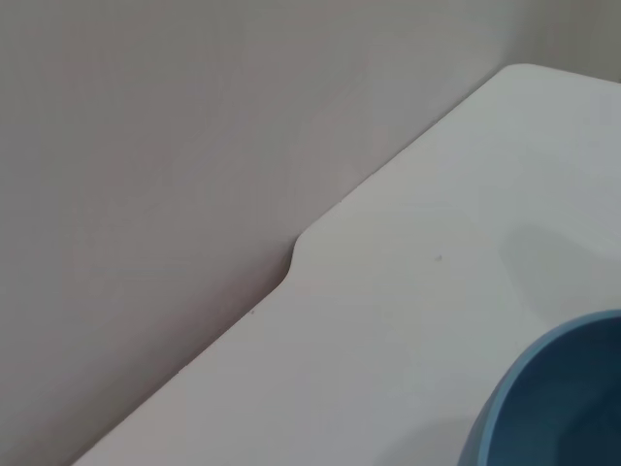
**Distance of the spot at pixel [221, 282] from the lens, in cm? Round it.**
It's roughly 40 centimetres from the lens.

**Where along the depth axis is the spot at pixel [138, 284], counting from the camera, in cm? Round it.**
Close to 34 centimetres.

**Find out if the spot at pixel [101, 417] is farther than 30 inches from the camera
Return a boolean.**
False

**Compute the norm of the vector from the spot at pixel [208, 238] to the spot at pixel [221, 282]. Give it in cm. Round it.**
Straight line: 4 centimetres.

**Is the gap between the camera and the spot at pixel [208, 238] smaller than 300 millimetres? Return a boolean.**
False

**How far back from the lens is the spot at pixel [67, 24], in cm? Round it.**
It's roughly 25 centimetres from the lens.

